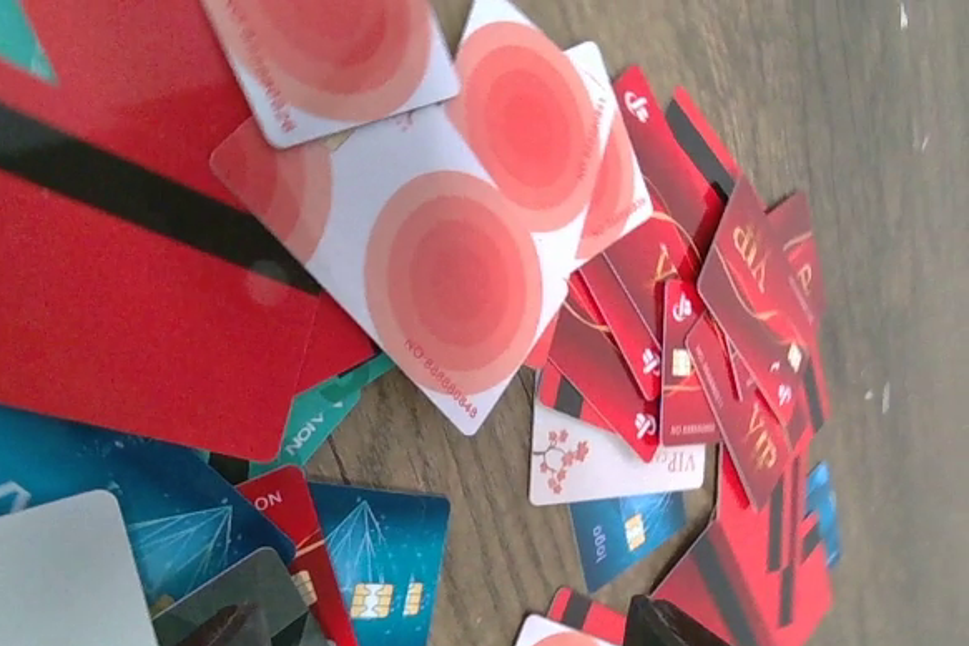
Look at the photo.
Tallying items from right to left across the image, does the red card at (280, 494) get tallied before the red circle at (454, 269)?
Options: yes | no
no
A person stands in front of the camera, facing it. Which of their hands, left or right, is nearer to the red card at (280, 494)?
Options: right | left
right
